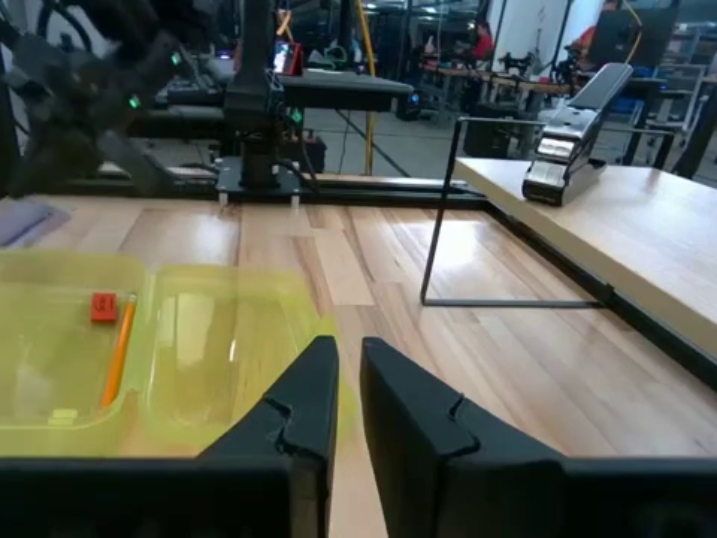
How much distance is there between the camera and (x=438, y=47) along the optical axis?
14.022 ft

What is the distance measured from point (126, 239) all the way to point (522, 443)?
578 mm

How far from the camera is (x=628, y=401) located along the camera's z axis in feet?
1.336

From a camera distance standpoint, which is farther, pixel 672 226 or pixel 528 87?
pixel 528 87

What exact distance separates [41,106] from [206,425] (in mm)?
320

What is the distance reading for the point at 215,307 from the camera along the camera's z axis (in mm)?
448

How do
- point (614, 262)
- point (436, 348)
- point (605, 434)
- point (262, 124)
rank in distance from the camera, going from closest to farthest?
point (614, 262), point (605, 434), point (436, 348), point (262, 124)

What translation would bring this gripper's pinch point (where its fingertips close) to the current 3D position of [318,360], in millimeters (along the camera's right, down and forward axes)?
(-7, -2, -19)

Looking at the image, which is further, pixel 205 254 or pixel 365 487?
pixel 205 254

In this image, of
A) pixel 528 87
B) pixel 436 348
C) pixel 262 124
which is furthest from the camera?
pixel 528 87

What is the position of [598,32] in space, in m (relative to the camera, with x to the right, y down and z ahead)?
(1.452, -1.447, 3.104)

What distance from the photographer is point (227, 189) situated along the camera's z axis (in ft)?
2.312

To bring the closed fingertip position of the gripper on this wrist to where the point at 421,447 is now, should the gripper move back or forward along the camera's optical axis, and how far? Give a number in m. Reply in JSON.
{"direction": "back", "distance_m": 0.039}

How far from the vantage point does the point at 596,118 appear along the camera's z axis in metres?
0.327

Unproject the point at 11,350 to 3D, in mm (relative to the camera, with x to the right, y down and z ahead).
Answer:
(-270, 64, 347)

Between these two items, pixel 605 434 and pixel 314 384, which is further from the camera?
pixel 605 434

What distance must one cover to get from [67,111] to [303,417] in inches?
17.20

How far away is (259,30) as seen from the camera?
2.048 ft

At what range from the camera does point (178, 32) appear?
453mm

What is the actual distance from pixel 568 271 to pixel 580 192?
0.966ft

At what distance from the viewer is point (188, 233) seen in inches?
23.51

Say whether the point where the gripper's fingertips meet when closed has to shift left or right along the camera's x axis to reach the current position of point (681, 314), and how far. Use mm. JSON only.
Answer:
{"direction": "right", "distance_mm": 137}

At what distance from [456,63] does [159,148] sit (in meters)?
3.957

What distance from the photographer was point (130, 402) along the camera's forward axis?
313 mm

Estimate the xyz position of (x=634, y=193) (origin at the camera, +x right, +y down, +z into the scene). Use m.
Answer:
(0.205, -0.057, 0.384)

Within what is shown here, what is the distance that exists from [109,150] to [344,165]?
3.000 metres

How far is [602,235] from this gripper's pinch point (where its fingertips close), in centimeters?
22.9
